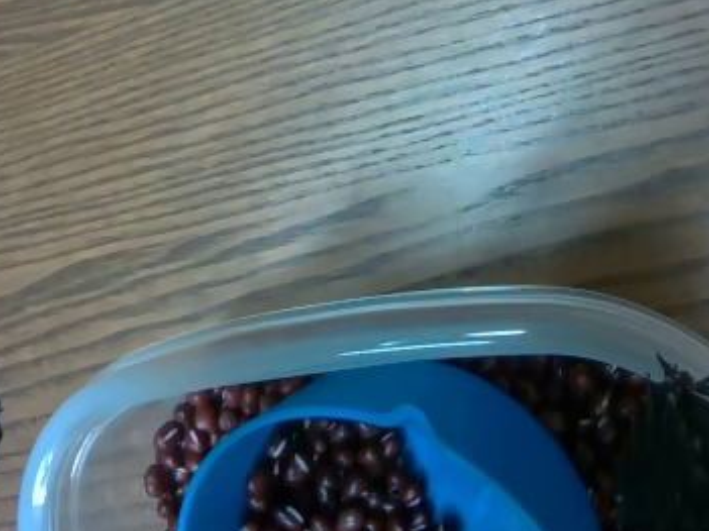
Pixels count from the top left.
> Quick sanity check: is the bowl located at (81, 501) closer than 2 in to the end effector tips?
no
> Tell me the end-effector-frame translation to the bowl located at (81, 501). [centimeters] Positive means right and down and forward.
-5.6, 6.1, 3.4
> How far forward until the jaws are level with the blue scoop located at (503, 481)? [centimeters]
0.8
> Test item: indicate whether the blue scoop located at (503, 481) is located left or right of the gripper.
right
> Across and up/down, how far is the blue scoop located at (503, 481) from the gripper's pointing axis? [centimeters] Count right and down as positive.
3.1, 2.2
